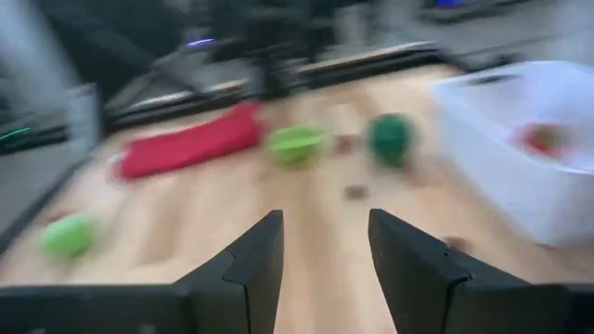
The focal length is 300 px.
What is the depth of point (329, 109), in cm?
55.6
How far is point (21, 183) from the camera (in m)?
0.523
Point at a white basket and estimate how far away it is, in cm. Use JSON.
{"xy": [539, 188], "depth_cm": 23.9}
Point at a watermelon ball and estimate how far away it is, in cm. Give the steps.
Pixel: (391, 129)
Edges: (391, 114), (391, 165)
Span in the image = 165 - 114 = 51 px
Actual span ≈ 6.2 cm
Depth = focal length * actual span / span in the image = 300 * 6.2 / 51 = 36.5 cm
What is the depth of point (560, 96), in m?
0.346
